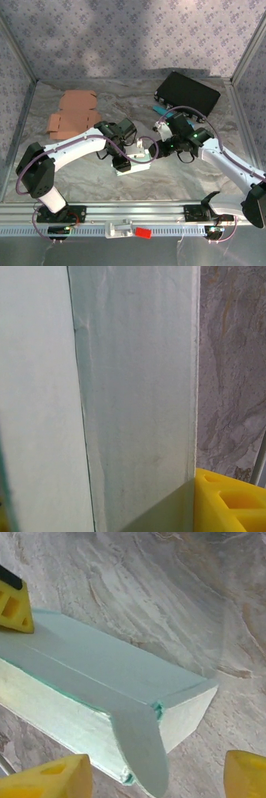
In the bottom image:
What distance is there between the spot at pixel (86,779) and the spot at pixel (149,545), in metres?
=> 0.207 m
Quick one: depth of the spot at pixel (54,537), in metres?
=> 0.292 m
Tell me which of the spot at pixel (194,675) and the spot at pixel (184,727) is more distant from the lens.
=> the spot at pixel (194,675)
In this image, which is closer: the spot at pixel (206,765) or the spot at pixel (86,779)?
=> the spot at pixel (86,779)
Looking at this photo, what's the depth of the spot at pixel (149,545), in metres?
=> 0.249 m
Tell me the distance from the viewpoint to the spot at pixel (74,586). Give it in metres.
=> 0.281 m
